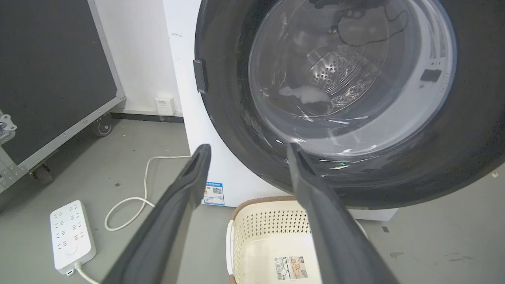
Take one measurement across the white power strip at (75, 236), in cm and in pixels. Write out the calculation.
True size ~ 11.0 cm
Endpoints: (52, 243), (90, 233)
Apparent size = sqrt((90 - 52)**2 + (243 - 233)**2) = 39 px
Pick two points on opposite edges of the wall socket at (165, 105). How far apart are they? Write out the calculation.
True size ~ 11.1 cm
Endpoints: (164, 96), (166, 115)
Apparent size = sqrt((166 - 164)**2 + (115 - 96)**2) = 19 px
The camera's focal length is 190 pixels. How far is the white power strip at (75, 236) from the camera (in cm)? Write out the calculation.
Depth = focal length * true size / apparent size = 190 * 11.0 / 39 = 53.6 cm
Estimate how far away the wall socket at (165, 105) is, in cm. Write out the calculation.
Depth = focal length * true size / apparent size = 190 * 11.1 / 19 = 111.0 cm
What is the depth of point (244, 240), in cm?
54.5
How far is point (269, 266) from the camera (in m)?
0.513
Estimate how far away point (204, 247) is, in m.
0.559
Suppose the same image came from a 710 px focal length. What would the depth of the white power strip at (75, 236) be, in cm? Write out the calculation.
Depth = focal length * true size / apparent size = 710 * 11.0 / 39 = 200.3 cm
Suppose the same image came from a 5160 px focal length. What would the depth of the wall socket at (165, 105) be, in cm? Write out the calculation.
Depth = focal length * true size / apparent size = 5160 * 11.1 / 19 = 3014.5 cm
